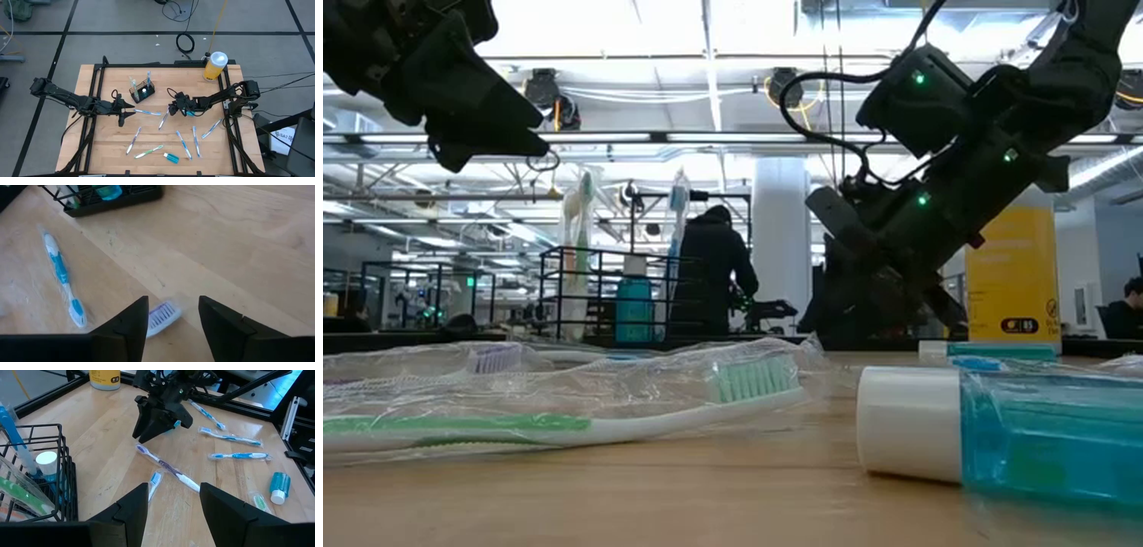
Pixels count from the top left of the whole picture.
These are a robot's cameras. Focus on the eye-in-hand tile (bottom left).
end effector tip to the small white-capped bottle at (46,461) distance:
6.5 inches.
